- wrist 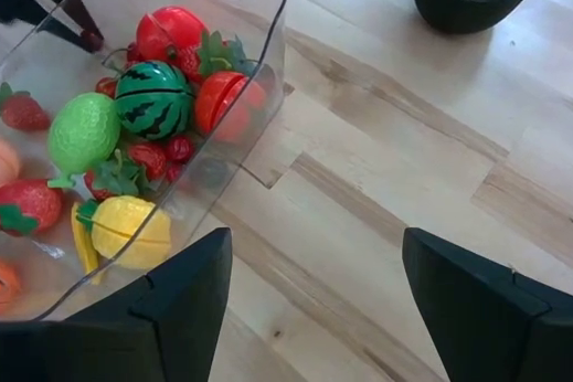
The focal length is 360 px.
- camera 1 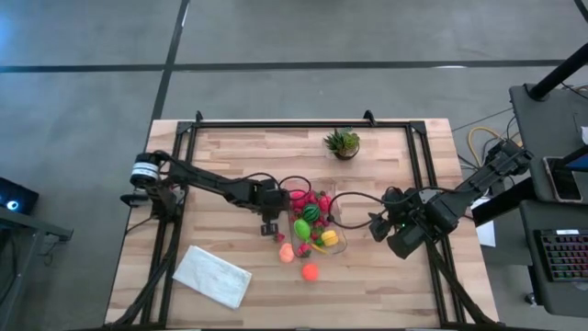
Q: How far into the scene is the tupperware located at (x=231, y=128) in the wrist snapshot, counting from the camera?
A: around 24.7 cm
